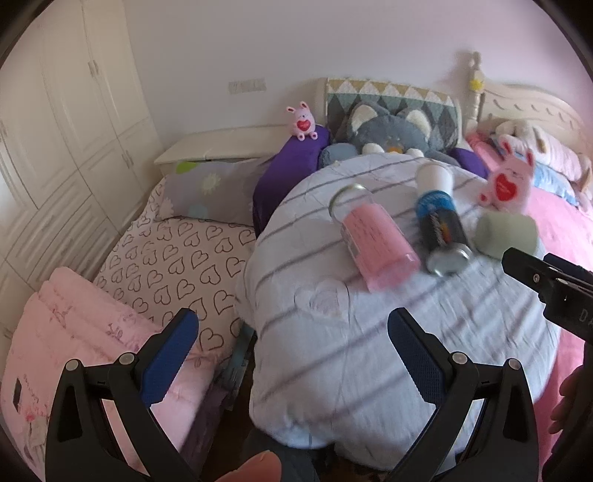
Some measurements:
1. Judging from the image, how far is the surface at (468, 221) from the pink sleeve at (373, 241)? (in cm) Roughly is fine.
23
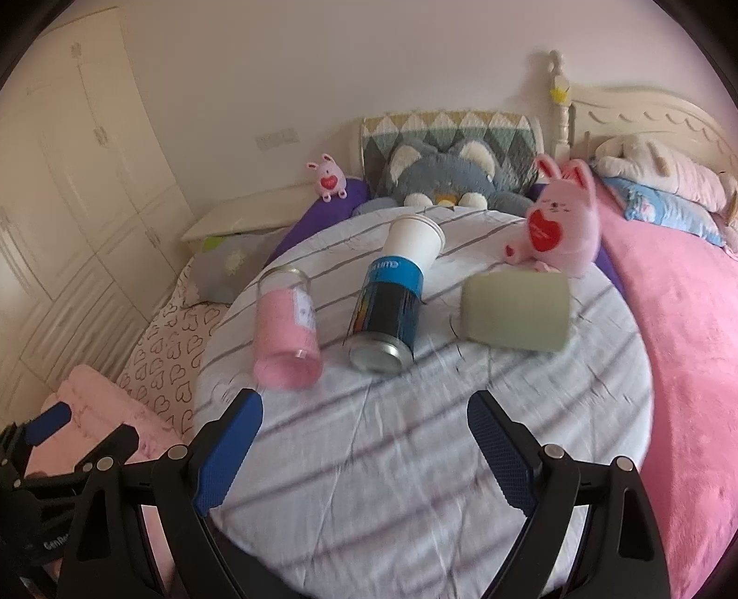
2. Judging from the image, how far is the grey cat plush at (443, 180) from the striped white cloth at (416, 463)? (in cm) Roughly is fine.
83
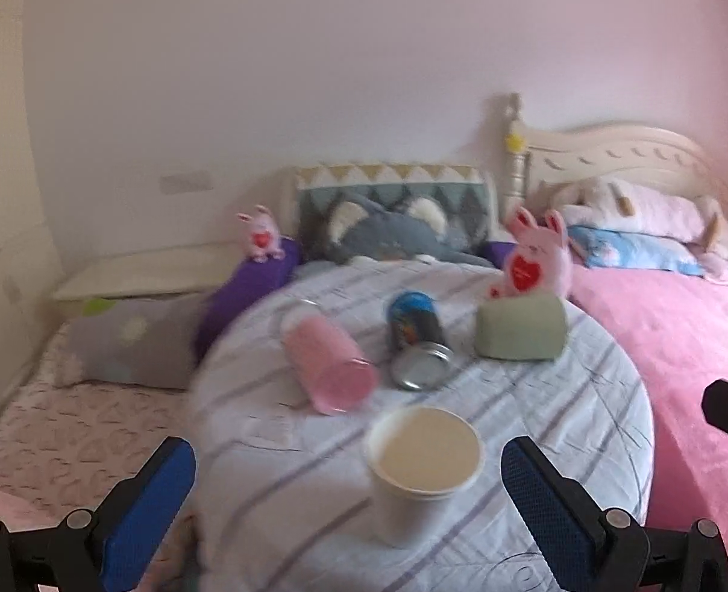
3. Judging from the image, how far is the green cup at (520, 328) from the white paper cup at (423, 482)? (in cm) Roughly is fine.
25
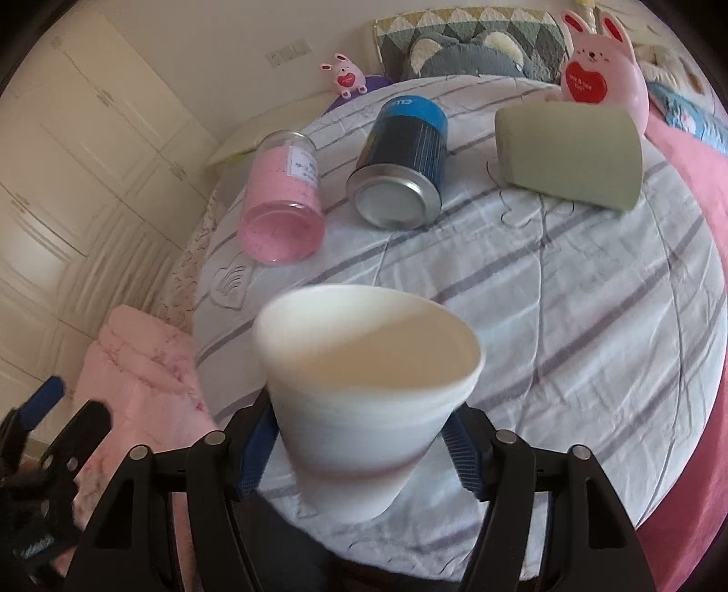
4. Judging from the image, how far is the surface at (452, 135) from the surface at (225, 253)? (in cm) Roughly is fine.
26
